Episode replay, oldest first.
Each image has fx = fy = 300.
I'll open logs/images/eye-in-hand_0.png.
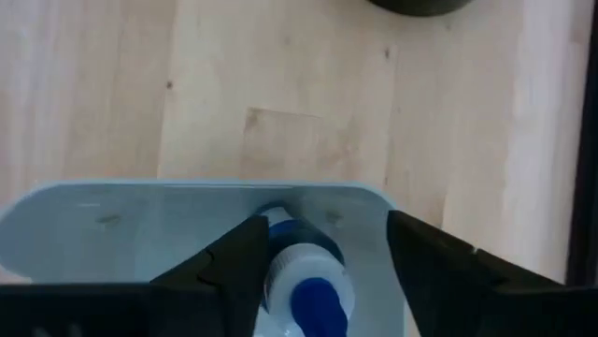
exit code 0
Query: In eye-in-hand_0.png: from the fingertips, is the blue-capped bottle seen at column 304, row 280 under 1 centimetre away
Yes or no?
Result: No.
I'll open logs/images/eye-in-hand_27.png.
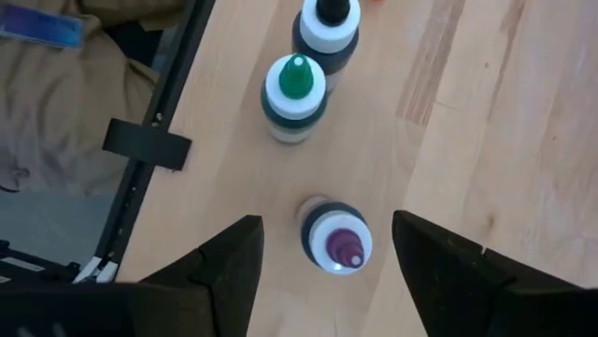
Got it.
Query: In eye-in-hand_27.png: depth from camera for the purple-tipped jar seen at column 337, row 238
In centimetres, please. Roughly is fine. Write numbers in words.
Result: Twelve centimetres.
